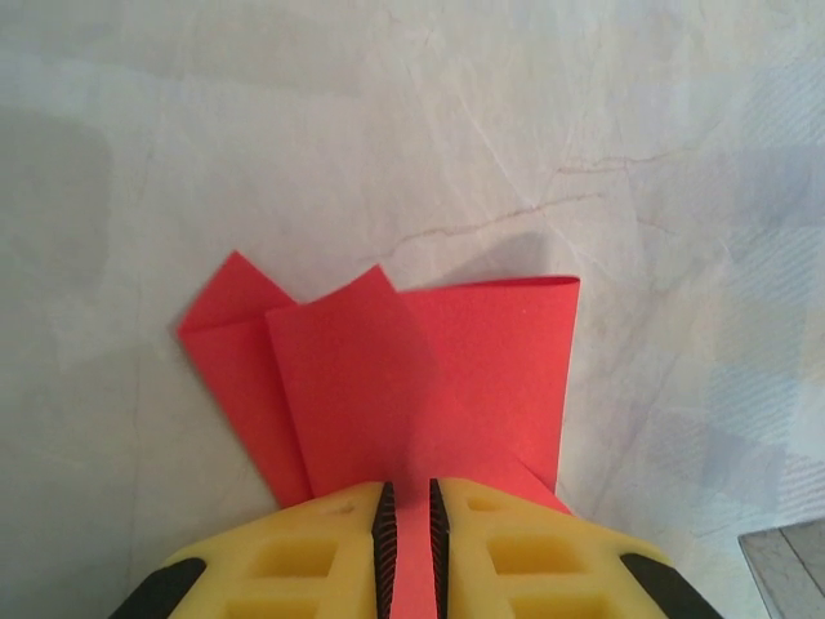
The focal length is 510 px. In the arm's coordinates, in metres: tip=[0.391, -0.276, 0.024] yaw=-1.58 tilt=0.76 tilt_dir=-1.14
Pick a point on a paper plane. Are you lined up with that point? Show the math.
Paper plane: at (388, 374)
Spot straight below the gripper: (399, 496)
Offset right in the picture ≈ -0.003 m
Offset up in the picture ≈ 0.025 m
Picture right, in the arm's axes = (cos(yaw), sin(yaw)) = (cos(-1.58), sin(-1.58)) = (-0.009, -1.000)
Picture up, in the arm's axes = (-sin(yaw), cos(yaw)) = (1.000, -0.009)
Move = offset right * picture right + offset up * picture up = -0.003 * (-0.009, -1.000) + 0.025 * (1.000, -0.009) = (0.025, 0.003) m
New position = tip + move = (0.391, -0.276) + (0.025, 0.003) = (0.416, -0.273) m
Length of the move = sqrt(0.025^2 + 0.003^2) = 0.025 m
Lined up (within 0.02 m)? 0.025 >= 0.02, so no
